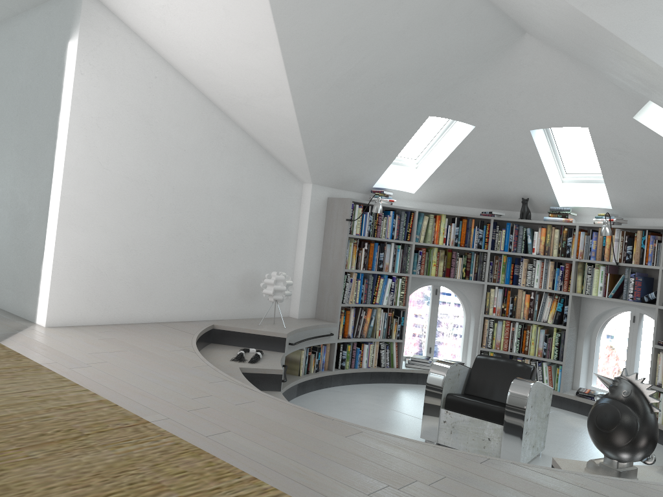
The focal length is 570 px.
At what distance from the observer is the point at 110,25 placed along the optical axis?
4.56 m

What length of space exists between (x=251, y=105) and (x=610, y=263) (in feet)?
13.3

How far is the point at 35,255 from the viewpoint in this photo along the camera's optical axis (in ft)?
14.9

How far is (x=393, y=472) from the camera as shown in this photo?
2242 millimetres

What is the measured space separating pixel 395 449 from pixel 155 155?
342 cm

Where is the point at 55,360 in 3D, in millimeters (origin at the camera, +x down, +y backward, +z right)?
(765, -3389, -1631)

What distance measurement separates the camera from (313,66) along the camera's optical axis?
4476 mm

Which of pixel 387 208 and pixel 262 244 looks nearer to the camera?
pixel 262 244

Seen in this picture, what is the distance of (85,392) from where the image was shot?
0.25 metres

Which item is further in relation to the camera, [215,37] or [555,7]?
[215,37]

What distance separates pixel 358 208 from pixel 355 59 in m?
2.10

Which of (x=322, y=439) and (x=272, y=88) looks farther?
(x=272, y=88)

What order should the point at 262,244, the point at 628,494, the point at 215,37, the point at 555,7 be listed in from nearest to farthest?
the point at 628,494, the point at 555,7, the point at 215,37, the point at 262,244

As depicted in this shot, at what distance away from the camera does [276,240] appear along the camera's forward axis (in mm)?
6076

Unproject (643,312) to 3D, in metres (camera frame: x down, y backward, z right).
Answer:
(0.87, -6.16, 3.35)

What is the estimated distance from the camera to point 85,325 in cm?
457

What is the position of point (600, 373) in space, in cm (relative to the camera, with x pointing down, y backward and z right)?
(624, -2515, 1179)

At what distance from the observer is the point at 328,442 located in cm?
250

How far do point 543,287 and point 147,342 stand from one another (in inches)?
176

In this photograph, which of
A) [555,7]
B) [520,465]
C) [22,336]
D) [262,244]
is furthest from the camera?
[262,244]

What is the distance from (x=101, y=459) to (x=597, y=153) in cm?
625

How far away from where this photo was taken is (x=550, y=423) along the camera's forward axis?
569 cm

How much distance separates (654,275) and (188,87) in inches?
198
